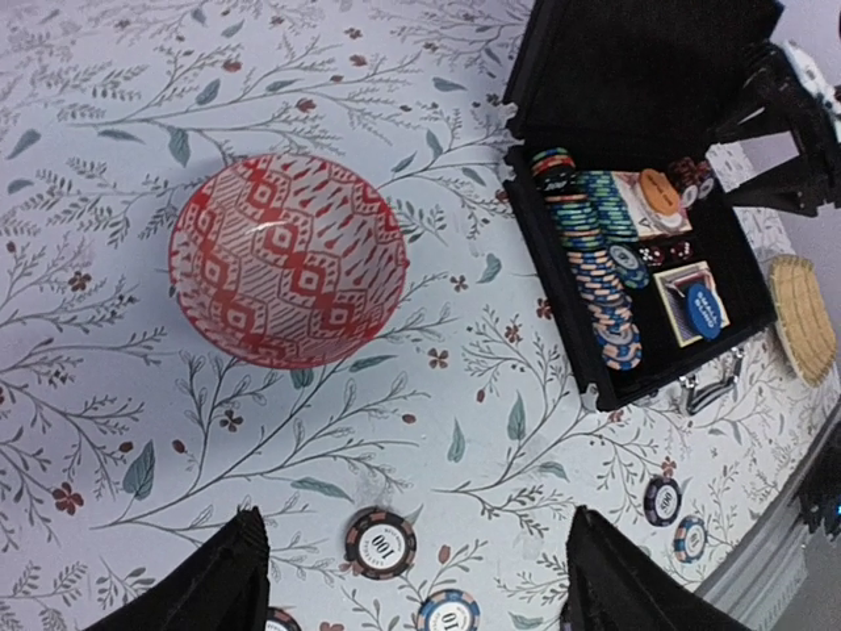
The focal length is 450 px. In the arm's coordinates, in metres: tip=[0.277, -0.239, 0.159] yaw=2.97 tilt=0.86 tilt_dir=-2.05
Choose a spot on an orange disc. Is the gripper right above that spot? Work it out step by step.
Orange disc: at (661, 196)
Spot straight below the gripper: (326, 497)
Error right in the image ≈ 0.267 m
Error up in the image ≈ 0.236 m
Image right, in the arm's axes = (cos(yaw), sin(yaw)) = (cos(2.97), sin(2.97)) = (-0.985, 0.171)
Image up, in the arm's axes = (-sin(yaw), cos(yaw)) = (-0.171, -0.985)
Move = error right × image right + error up × image up = 0.267 × (-0.985, 0.171) + 0.236 × (-0.171, -0.985) = (-0.303, -0.187) m
Target = tip + move = (0.277, -0.239) + (-0.303, -0.187) = (-0.026, -0.426) m
Length of the move = √((-0.303)² + (-0.187)²) = 0.356 m
Lined up (within 0.02 m)? 0.356 ≥ 0.02, so no
